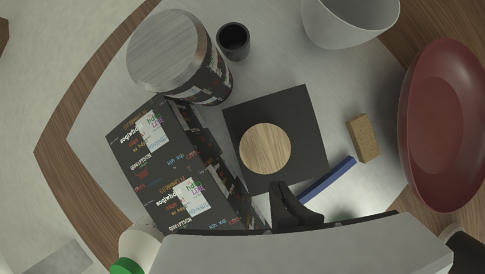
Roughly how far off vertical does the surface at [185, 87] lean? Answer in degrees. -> 0°
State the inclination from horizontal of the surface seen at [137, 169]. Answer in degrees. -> 0°
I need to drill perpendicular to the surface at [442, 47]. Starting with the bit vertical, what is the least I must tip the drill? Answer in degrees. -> 61°
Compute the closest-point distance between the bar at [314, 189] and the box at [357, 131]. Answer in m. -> 0.008 metres
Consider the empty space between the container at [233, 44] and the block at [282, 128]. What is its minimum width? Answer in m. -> 0.049 metres
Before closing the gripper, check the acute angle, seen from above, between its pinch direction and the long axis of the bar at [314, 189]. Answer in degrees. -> 37°
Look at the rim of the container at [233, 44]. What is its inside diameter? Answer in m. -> 0.029 metres
